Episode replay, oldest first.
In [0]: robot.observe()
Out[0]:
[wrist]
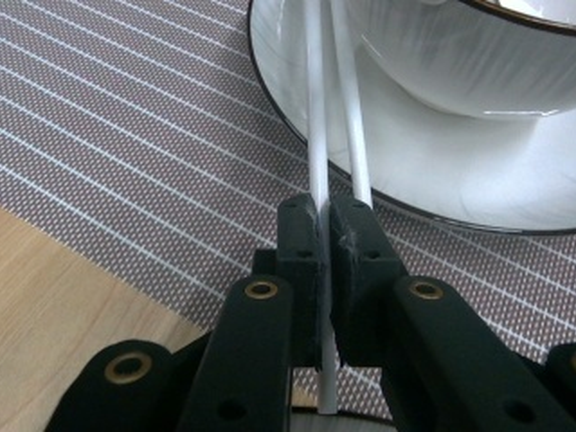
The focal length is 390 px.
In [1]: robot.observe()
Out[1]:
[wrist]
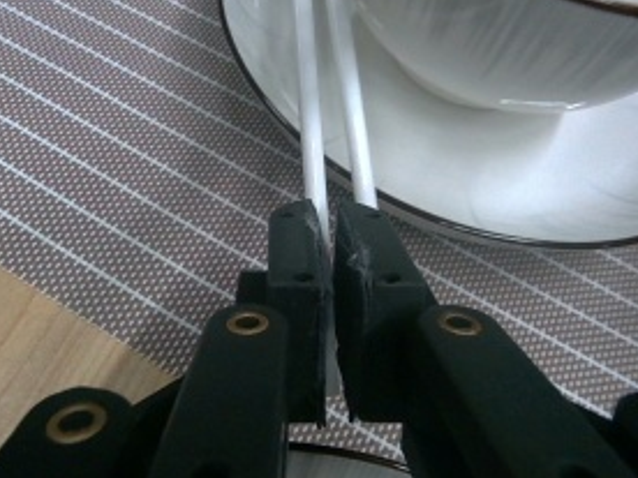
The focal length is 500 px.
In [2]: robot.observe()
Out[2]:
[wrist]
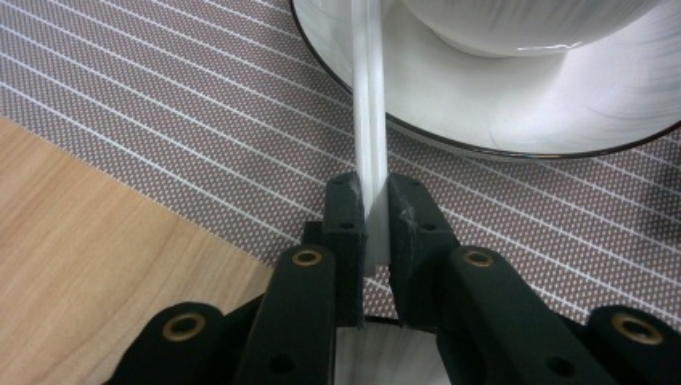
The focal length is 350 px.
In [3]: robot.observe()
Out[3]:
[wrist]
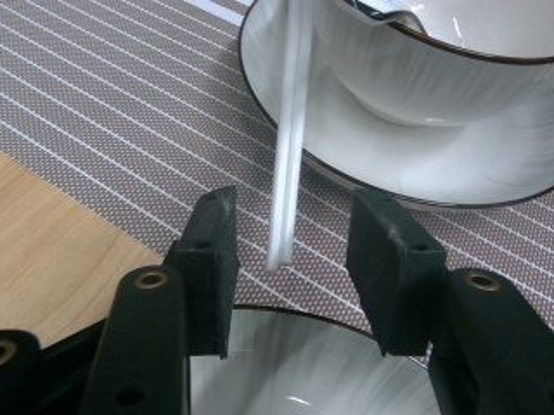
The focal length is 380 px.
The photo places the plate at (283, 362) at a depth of 0.116 meters.
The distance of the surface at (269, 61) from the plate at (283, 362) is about 0.146 meters.
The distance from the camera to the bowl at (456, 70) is 0.136 meters.
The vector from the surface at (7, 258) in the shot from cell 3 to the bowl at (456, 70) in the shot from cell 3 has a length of 0.185 meters.
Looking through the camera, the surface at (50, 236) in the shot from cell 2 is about 0.132 meters away.
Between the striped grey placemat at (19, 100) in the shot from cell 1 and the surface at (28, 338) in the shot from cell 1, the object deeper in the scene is the striped grey placemat at (19, 100) in the shot from cell 1.
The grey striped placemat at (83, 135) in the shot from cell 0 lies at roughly 0.161 meters from the camera.
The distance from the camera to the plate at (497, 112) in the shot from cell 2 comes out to 0.144 meters.
